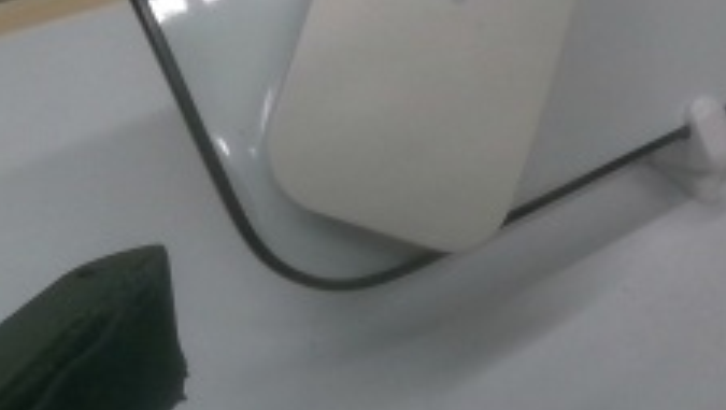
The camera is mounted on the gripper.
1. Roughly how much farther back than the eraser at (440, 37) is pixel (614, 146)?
My estimate is 4.1 centimetres.
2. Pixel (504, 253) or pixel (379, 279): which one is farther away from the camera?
Pixel (504, 253), it's more distant.
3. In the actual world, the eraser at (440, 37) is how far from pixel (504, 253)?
~8.4 centimetres
